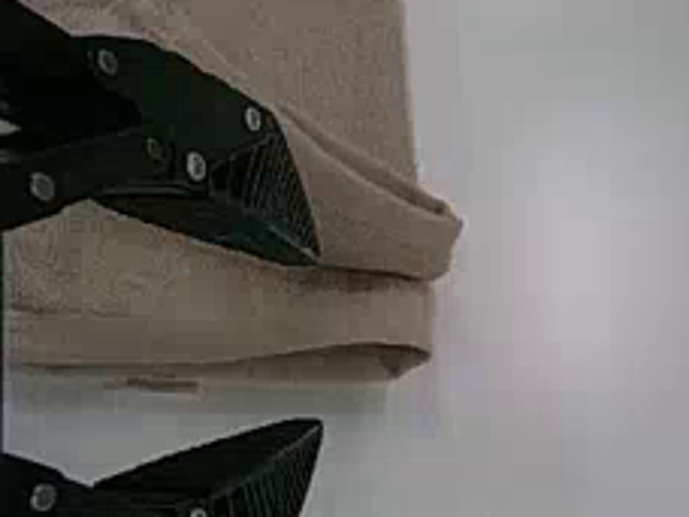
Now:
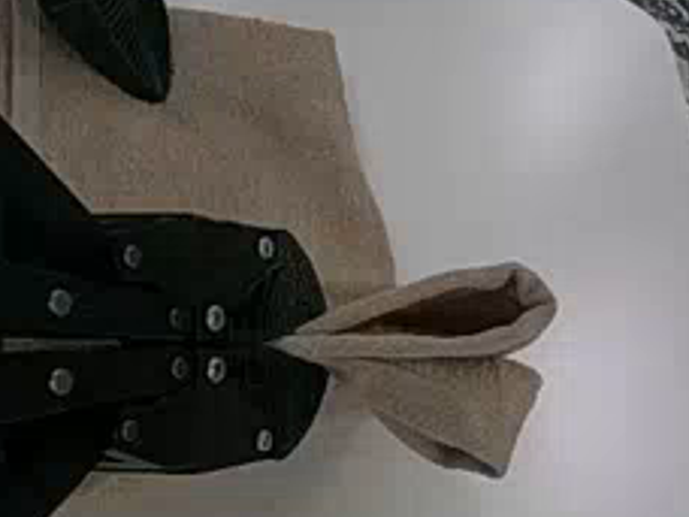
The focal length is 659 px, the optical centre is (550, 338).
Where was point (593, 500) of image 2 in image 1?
[620, 203]
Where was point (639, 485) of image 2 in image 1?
[656, 196]
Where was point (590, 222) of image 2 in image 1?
out of view
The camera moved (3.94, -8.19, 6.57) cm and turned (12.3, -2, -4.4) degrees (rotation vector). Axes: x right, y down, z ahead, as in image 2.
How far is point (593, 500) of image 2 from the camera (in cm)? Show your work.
In image 1: (620, 203)
Lens distortion: small
Corrected for the turn = (620, 203) rotated by (-12.3, 2, 4.4) degrees = (646, 352)
Parallax in y = 352 - 500 = -148 px
Pixels from centre = 352 - 338 = 14 px
Depth = (focal length × move down - pixels from centre × move ahead) / parallax = (659 × (-8.19) - 14 × 6.57) / (-148) = (-5397.21 - 91.98) / (-148) = -5489.19 / (-148) = 37.1 cm
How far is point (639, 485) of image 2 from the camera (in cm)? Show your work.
In image 1: (656, 196)
Lens distortion: small
Corrected for the turn = (656, 196) rotated by (-12.3, 2, 4.4) degrees = (682, 348)
Parallax in y = 348 - 485 = -137 px
Pixels from centre = 348 - 338 = 10 px
Depth = (focal length × move down - pixels from centre × move ahead) / parallax = (659 × (-8.19) - 10 × 6.57) / (-137) = (-5397.21 - 65.7) / (-137) = -5462.91 / (-137) = 39.9 cm
